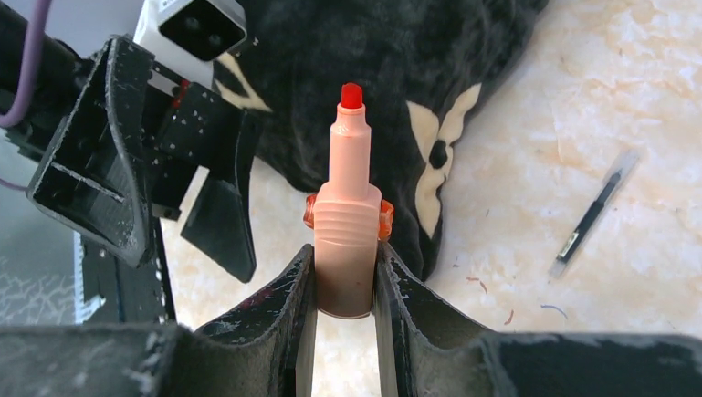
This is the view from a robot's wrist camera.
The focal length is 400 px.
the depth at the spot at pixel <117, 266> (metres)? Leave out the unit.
0.512
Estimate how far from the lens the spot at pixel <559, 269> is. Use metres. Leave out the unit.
0.345
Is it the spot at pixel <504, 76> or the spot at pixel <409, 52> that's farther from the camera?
spot at pixel <504, 76>
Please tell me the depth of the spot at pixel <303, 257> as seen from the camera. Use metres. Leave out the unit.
0.124
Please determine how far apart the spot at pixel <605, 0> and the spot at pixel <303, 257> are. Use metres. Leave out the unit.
0.502
